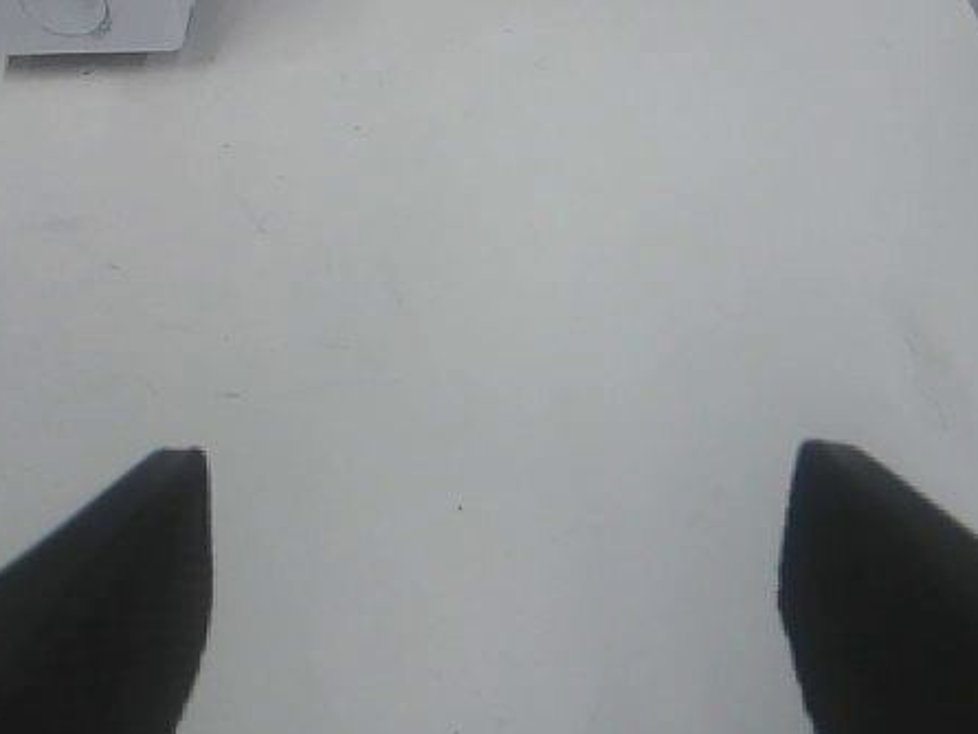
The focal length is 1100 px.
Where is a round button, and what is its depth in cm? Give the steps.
Pixel: (62, 1)
Opposite edges: (23, 3), (106, 3)
Apparent span = 106 − 23 = 83 px
True span ≈ 3.5 cm
Distance from the camera = focal length × true span / apparent span = 1100 × 3.5 / 83 = 46.4 cm
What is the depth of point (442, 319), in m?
0.44
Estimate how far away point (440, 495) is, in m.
0.39
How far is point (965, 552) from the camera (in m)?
0.09
